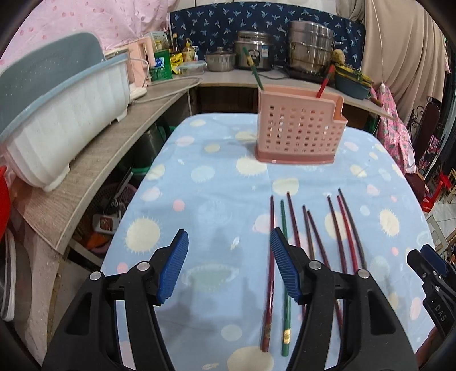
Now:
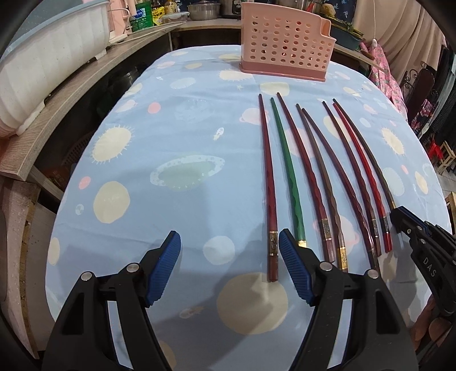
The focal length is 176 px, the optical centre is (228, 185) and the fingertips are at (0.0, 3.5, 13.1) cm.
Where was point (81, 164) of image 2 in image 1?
[116, 247]
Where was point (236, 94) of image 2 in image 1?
[251, 197]
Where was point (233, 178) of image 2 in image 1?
[244, 284]
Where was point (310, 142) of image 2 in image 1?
[308, 247]
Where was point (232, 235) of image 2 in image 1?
[241, 324]
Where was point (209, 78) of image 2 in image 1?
[227, 169]
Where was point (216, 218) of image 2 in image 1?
[230, 313]
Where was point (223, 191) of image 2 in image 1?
[236, 294]
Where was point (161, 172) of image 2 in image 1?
[189, 274]
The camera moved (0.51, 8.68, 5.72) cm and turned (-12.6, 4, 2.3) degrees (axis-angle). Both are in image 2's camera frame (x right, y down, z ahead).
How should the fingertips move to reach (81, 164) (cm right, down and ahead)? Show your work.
In image 1: (116, 247)
Lens distortion: too large to triangulate
Depth ≈ 17.6 cm
Right of the camera ≈ -20.0 cm
Down from the camera ≈ -2.8 cm
Offset = (right, down, depth) − fingertips = (-20.0, -2.8, 17.6) − (0.0, 3.5, 13.1) = (-20.0, -6.3, 4.5) cm
Between the fingers? no
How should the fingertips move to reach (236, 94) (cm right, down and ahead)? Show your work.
In image 1: (251, 197)
Lens distortion: too large to triangulate
Depth ≈ 23.5 cm
Right of the camera ≈ 1.2 cm
Down from the camera ≈ -13.3 cm
Offset = (right, down, depth) − fingertips = (1.2, -13.3, 23.5) − (0.0, 3.5, 13.1) = (1.2, -16.8, 10.4) cm
Between the fingers? no
